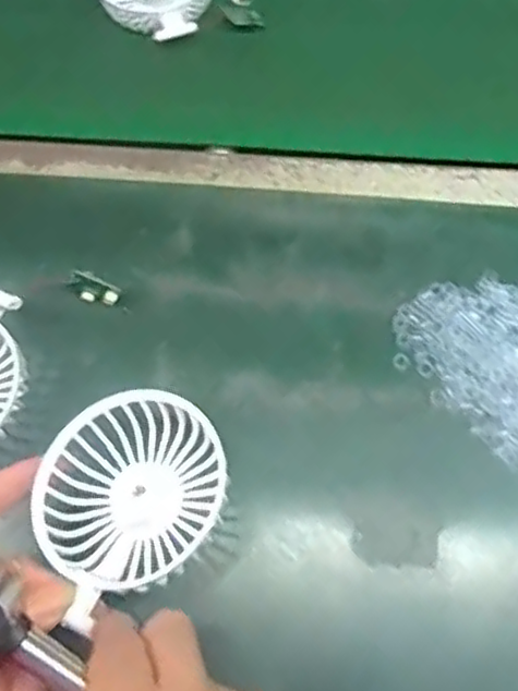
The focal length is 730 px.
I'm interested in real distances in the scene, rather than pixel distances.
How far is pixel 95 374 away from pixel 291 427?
0.120 m

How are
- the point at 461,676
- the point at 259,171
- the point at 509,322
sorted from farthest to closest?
the point at 259,171
the point at 509,322
the point at 461,676

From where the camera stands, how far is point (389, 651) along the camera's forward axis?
386 mm

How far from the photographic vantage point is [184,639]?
309mm

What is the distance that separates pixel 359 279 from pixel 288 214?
0.065 meters

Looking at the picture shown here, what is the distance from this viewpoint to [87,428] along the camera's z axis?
1.249 ft

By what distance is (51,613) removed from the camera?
13.37 inches

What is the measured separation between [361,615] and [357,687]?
31 millimetres

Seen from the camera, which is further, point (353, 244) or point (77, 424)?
point (353, 244)

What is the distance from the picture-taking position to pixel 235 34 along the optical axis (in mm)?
526

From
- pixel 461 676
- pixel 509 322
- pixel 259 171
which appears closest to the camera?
pixel 461 676

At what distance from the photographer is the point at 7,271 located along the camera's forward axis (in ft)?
1.548

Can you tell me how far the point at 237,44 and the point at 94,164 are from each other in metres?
0.146

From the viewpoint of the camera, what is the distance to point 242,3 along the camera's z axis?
0.519 metres

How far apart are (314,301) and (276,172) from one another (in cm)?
9.8

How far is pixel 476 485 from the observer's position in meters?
0.408

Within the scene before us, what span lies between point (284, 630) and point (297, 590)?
1.9cm

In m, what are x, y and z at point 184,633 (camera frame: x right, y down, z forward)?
(-0.028, 0.110, 0.312)

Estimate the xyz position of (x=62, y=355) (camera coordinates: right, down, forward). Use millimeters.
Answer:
(-116, 3, 449)

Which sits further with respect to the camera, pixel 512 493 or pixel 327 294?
pixel 327 294

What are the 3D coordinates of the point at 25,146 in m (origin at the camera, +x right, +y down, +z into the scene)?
(-0.162, -0.140, 0.500)

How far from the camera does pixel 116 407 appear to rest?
1.254 feet

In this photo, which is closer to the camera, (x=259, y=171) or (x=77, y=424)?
(x=77, y=424)
